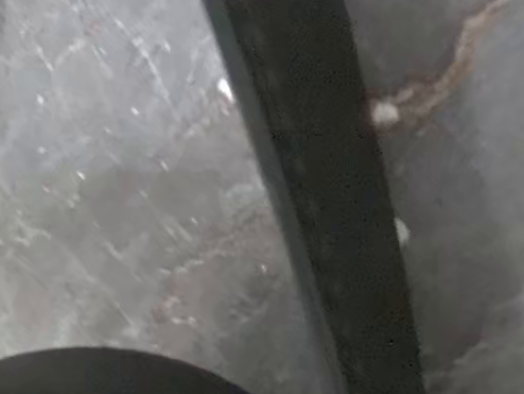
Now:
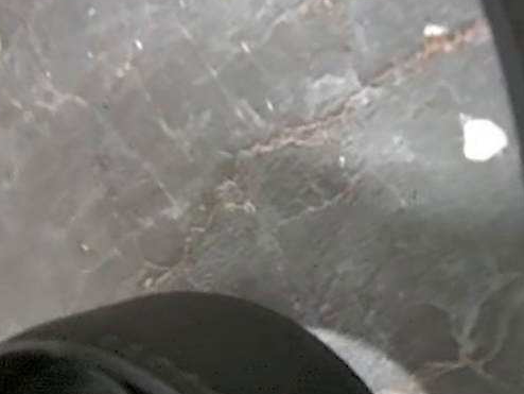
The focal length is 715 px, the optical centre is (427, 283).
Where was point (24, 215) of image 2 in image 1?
[21, 344]
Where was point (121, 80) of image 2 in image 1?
[73, 210]
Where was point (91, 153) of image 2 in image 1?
[61, 282]
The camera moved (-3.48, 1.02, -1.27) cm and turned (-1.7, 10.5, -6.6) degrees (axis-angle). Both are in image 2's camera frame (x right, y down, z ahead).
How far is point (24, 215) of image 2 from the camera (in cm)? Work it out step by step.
Same point in image 1: (21, 344)
Lens distortion: small
With the camera's turn undone = (21, 344) rotated by (1.7, -10.5, 6.6) degrees = (-178, 268)
Shift in x = -178 - 24 = -202 px
Pixels from centre = -178 - 427 = -605 px
Depth = (focal length * move right - pixels from centre * move ahead) / shift = (715 * (-3.48) - (-605) * (-1.27)) / (-202) = (-2488.2 - 768.35) / (-202) = -3256.55 / (-202) = 16.1 cm
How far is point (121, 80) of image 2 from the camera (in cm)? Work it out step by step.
Same point in image 1: (73, 210)
Lens distortion: small, but non-square pixels can throw off triangulation
Depth by eye: about 14.5 cm
